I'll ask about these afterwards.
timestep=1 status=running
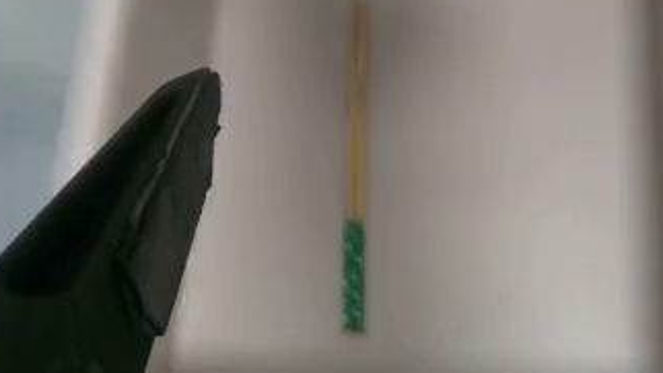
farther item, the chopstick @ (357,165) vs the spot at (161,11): the chopstick @ (357,165)
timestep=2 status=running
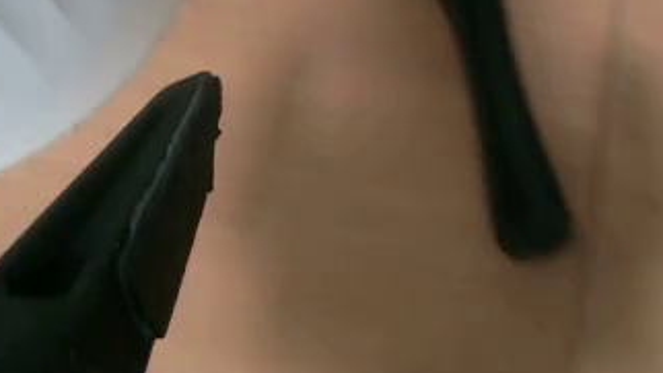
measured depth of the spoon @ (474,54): 8in
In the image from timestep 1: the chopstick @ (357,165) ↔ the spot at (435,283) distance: 4in
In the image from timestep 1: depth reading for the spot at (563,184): 17in
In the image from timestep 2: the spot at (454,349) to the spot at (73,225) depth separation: 3in
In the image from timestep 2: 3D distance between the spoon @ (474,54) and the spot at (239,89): 3in
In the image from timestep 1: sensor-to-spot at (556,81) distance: 18in
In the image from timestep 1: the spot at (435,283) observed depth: 18in
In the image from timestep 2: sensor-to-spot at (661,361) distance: 7in
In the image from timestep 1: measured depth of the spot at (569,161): 17in
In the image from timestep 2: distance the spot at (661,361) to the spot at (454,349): 2in
